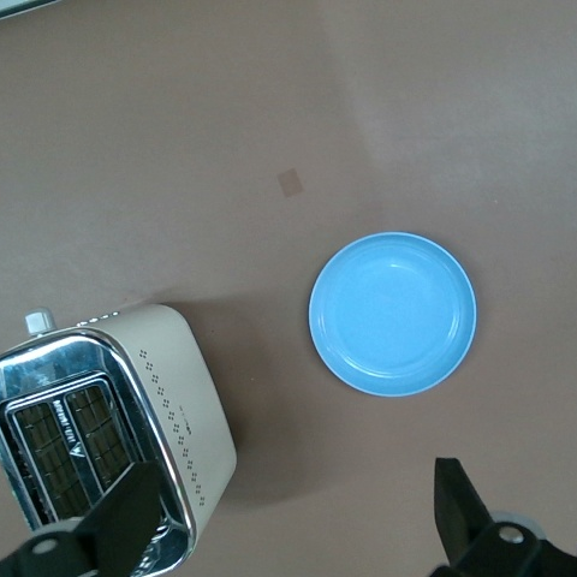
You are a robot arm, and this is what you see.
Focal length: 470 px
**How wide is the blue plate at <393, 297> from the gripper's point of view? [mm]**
Around 198 millimetres, I'd say.

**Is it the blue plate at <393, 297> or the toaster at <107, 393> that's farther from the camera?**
The blue plate sits farther back.

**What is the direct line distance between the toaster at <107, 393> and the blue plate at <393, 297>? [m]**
roughly 0.327 metres

